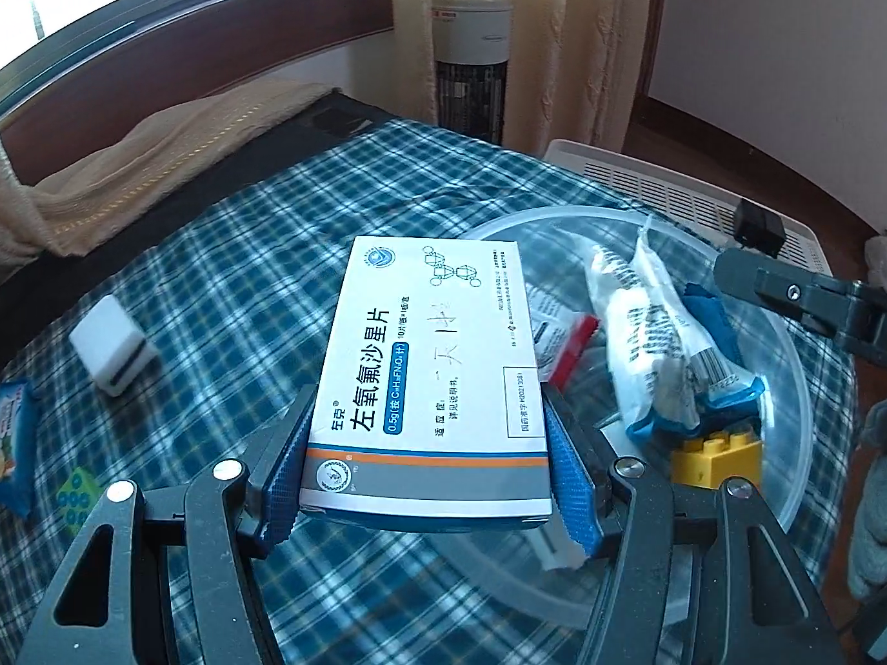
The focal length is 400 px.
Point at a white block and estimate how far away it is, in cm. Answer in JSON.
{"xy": [112, 342], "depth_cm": 18.1}
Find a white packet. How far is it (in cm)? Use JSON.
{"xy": [642, 342], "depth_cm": 14.3}
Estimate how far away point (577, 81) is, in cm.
86.6
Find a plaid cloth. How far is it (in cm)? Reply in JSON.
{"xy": [249, 246], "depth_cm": 27.3}
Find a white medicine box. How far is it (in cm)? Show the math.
Pixel: (429, 375)
Opposite edges: (318, 380), (541, 389)
Span in the image = sqrt((541 - 318)^2 + (389 - 380)^2) = 223 px
True span ≈ 6.3 cm
Distance = focal length * true span / span in the image = 400 * 6.3 / 223 = 11.3 cm
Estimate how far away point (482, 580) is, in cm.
10.7
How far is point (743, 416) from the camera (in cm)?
14.6
